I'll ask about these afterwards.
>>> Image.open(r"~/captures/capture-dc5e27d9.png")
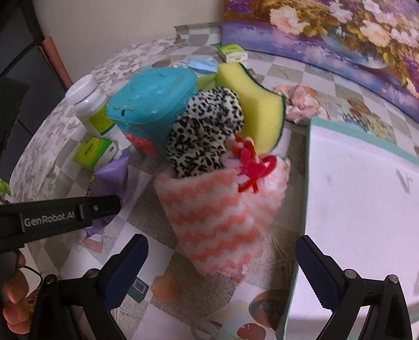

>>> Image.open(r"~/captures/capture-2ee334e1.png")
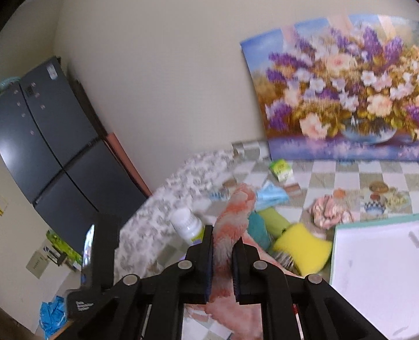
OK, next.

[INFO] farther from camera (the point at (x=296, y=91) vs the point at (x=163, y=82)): The point at (x=163, y=82)
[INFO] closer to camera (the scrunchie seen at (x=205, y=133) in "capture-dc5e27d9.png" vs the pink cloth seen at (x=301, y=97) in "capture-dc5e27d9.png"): The scrunchie
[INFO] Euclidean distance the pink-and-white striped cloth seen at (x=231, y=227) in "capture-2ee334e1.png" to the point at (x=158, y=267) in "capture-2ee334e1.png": 39.1 centimetres
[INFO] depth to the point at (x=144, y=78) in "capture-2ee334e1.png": 79.6 centimetres
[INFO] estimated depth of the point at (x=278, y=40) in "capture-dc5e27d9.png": 29.8 centimetres
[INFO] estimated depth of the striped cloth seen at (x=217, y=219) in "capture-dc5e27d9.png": 11.7 centimetres
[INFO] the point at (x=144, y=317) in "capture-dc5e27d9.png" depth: 12.0 centimetres
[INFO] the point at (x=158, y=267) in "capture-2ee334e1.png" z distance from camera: 39.4 centimetres
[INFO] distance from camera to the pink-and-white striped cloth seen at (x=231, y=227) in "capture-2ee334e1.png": 10.2 centimetres
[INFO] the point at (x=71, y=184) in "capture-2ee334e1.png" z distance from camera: 110.0 centimetres
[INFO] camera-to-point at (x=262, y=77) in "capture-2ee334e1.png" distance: 45.2 centimetres
